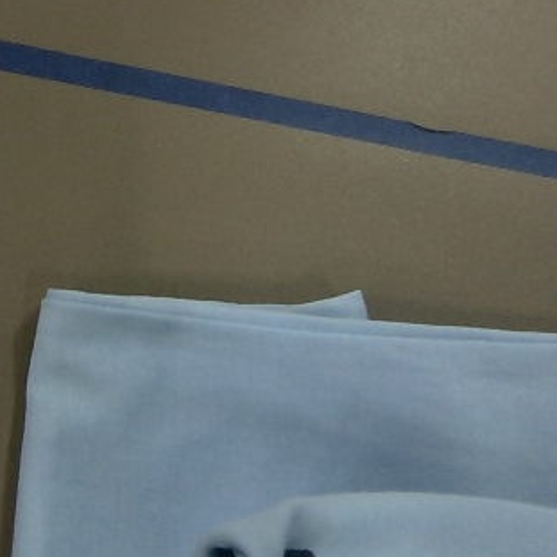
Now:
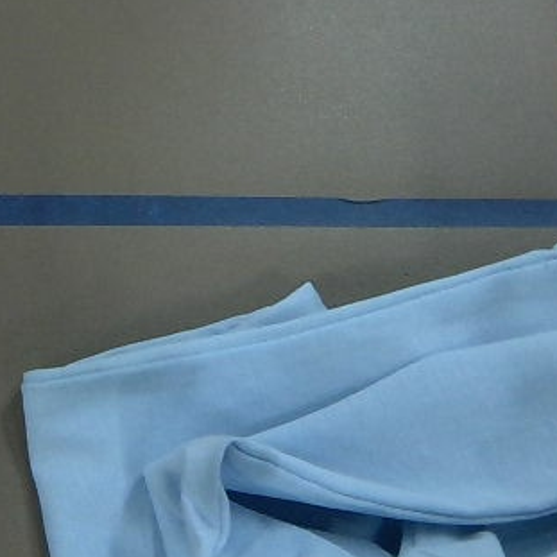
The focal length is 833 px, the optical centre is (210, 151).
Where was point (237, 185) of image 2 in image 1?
[309, 90]
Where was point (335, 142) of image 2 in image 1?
[413, 68]
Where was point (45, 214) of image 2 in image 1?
[116, 81]
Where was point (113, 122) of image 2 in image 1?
[196, 8]
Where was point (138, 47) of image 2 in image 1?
out of view
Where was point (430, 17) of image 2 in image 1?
out of view
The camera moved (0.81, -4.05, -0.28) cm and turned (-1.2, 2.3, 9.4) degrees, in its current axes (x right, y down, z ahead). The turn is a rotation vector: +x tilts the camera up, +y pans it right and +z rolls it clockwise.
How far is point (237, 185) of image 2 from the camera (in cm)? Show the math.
Same point in image 1: (309, 90)
Lens distortion: small
Without the rotation = (309, 90) rotated by (1.2, -2.3, -9.4) degrees = (263, 60)
Parallax in y = 60 - 185 = -125 px
Pixels from centre = 60 - 151 = -91 px
Depth = (focal length · move down - pixels from centre · move ahead) / parallax = (833 · (-4.05) - (-91) · (-0.28)) / (-125) = (-3373.65 - 25.48) / (-125) = -3399.13 / (-125) = 27.2 cm
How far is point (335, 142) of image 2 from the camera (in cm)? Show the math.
Same point in image 1: (413, 68)
Lens distortion: small
Without the rotation = (413, 68) rotated by (1.2, -2.3, -9.4) degrees = (361, 22)
Parallax in y = 22 - 142 = -120 px
Pixels from centre = 22 - 151 = -129 px
Depth = (focal length · move down - pixels from centre · move ahead) / parallax = (833 · (-4.05) - (-129) · (-0.28)) / (-120) = (-3373.65 - 36.12) / (-120) = -3409.77 / (-120) = 28.4 cm
